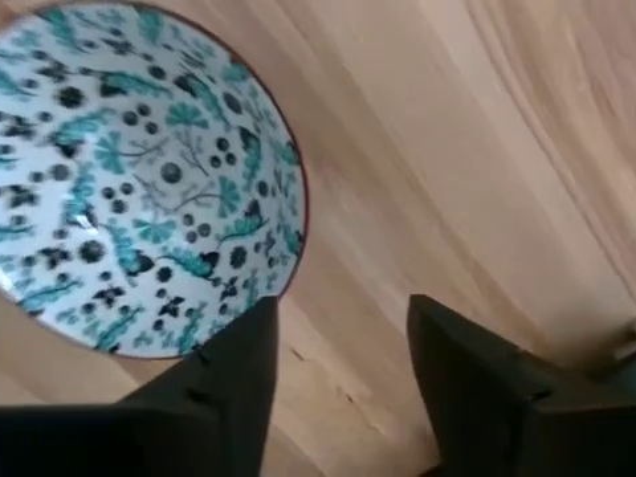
[request] What margin of depth does point (591, 349) have over point (178, 29), in cm? Answer in JSON.
[reply] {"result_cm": 10.4}
[request] Which is closer to the camera if you compare the patterned bowl at (121, 172) and point (361, 404)? Answer in JSON.
[reply] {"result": "patterned bowl at (121, 172)"}
[request] Could you estimate how far point (113, 119) is from the camera, in cm? Answer in JSON.
[reply] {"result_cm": 16.4}
[request] What's the camera depth reading for point (164, 296), in cm? Answer in JSON.
[reply] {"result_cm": 17.3}
[request] How far is point (11, 44) from me, looking through this camera, in cm? Answer in JSON.
[reply] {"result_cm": 12.4}
[request] Distance of point (174, 312) from the lens, in cm? Answer in JSON.
[reply] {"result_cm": 16.9}
